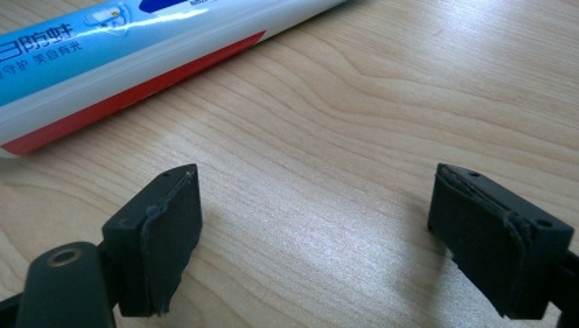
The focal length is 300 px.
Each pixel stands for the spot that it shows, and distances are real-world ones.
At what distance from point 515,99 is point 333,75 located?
0.080 metres

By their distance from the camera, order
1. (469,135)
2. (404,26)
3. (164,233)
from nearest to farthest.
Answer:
(164,233) < (469,135) < (404,26)

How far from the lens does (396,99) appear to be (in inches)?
5.14

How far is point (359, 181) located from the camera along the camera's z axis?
4.41 inches

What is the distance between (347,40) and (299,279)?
115mm

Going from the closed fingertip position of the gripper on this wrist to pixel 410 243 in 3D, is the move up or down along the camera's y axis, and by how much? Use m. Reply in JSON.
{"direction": "down", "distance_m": 0.021}

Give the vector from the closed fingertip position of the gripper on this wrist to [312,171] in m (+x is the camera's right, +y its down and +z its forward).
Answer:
(0.000, -0.004, 0.002)

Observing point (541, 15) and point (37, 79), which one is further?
point (541, 15)

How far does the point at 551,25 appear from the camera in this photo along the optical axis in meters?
0.152

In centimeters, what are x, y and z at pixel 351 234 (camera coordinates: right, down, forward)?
(2.2, 2.4, 10.2)

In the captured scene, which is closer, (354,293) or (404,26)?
(354,293)

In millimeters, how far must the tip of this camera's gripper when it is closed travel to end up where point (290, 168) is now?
10

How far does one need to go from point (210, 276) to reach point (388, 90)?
0.105 m

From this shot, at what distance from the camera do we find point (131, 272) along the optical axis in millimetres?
61

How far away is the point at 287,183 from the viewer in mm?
112

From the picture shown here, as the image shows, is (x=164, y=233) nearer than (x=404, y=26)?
Yes

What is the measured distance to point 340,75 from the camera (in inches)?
5.40

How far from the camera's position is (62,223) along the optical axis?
105mm

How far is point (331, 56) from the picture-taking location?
0.143m

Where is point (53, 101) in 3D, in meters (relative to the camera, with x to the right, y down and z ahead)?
(-0.081, -0.021, 0.101)

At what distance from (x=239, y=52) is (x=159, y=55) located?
4.2cm

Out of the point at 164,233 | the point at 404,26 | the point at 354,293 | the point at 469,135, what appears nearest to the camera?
the point at 164,233

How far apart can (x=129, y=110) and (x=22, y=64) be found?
0.038m

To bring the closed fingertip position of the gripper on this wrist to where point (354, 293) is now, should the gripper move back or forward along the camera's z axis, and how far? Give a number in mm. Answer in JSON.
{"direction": "back", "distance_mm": 19}

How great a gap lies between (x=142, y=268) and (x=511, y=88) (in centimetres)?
15.9

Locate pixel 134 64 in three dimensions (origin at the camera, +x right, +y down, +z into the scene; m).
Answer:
(-0.058, -0.037, 0.111)

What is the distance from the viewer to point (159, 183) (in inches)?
3.06
